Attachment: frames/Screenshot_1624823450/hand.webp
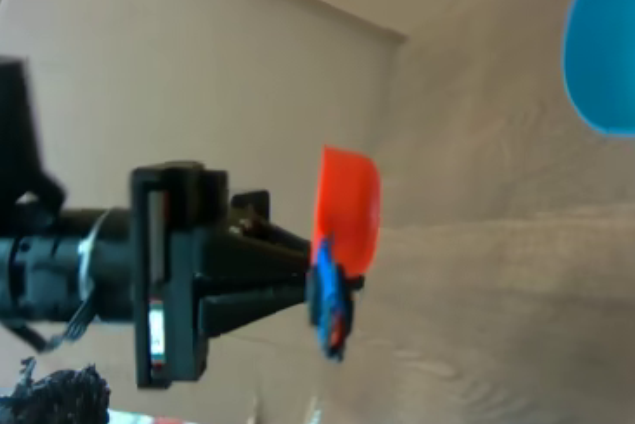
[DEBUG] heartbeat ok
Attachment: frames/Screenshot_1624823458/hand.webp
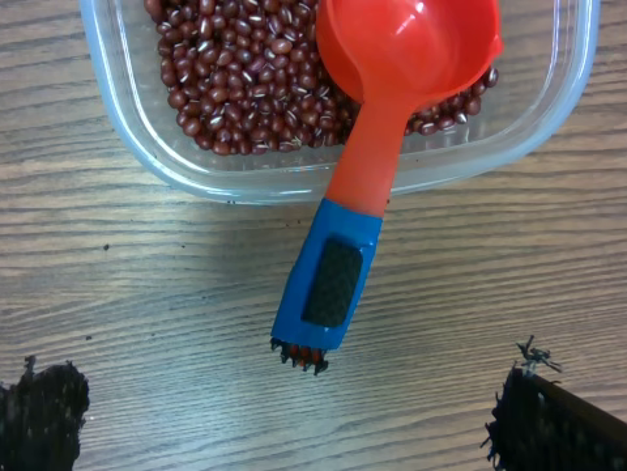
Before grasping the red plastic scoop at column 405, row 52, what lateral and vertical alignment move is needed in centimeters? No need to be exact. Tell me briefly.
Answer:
Approximately 4 centimetres to the right and 7 centimetres up.
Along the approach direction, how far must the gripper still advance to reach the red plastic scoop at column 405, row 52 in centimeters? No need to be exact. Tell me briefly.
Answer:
About 8 centimetres, forward only.
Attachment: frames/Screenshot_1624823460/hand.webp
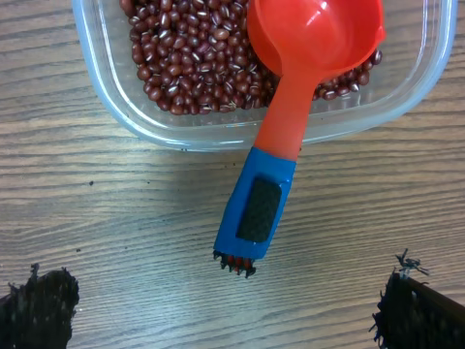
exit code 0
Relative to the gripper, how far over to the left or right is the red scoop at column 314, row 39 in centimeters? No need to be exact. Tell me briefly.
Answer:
Roughly 4 centimetres to the right for the red scoop at column 314, row 39.
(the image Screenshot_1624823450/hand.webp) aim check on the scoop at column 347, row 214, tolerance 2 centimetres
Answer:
no
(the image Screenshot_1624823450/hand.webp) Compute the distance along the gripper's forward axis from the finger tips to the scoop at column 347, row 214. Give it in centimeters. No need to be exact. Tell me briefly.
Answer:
15 centimetres along the approach axis.
